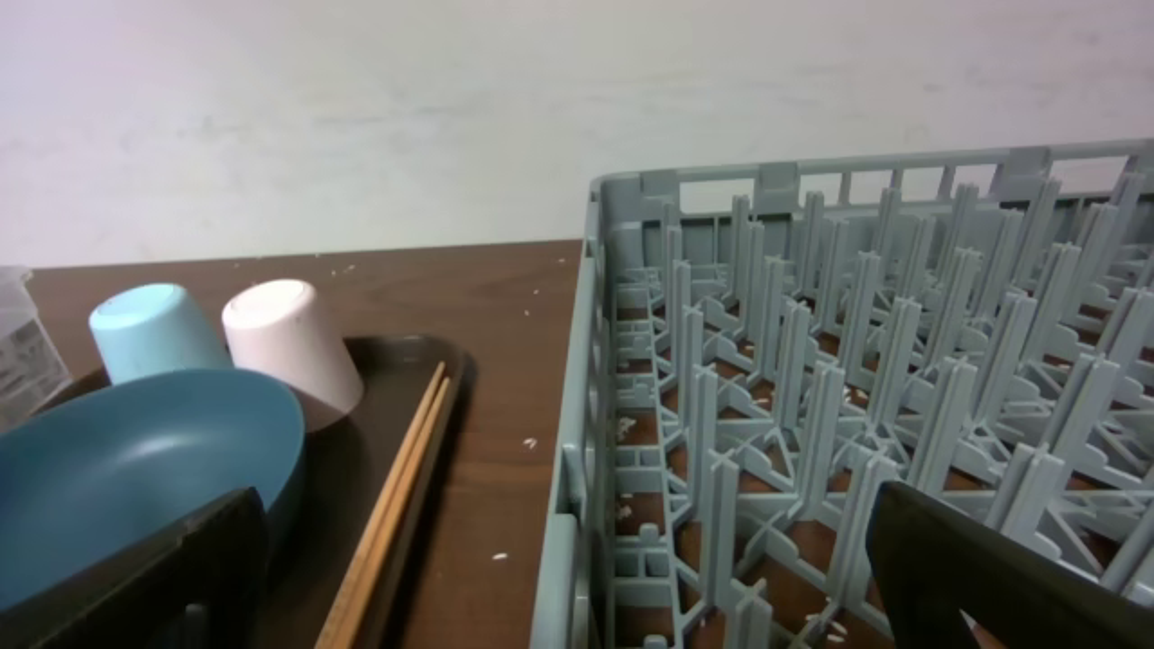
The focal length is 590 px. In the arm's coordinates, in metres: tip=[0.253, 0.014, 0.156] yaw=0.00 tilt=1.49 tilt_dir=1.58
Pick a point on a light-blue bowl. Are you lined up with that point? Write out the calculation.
Light-blue bowl: pixel (174, 438)
Where the gripper would land if lowered straight down: below the picture
Error right in the picture: about -0.264 m
Error up in the picture: about 0.211 m
Picture right, in the arm's axes = (cos(yaw), sin(yaw)) = (cos(0.00), sin(0.00)) = (1.000, 0.000)
Picture up, in the arm's axes = (-sin(yaw), cos(yaw)) = (0.000, 1.000)
Move = error right * picture right + error up * picture up = -0.264 * (1.000, 0.000) + 0.211 * (0.000, 1.000) = (-0.264, 0.211) m
Target = tip + move = (0.253, 0.014) + (-0.264, 0.211) = (-0.011, 0.225) m
Distance to move = sqrt((-0.264)^2 + 0.211^2) = 0.338 m
Lined up (within 0.02 m)? 0.338 >= 0.02, so no
